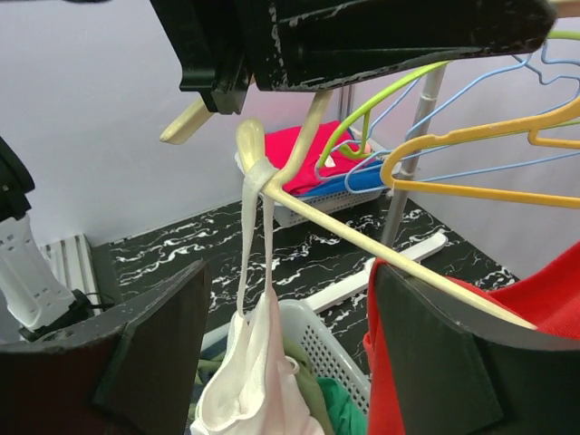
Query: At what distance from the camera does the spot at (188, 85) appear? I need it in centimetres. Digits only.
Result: 9.8
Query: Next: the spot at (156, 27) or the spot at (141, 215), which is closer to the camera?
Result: spot at (156, 27)
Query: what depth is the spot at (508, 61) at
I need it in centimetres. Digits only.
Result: 59.2
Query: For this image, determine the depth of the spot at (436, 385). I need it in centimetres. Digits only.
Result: 8.6
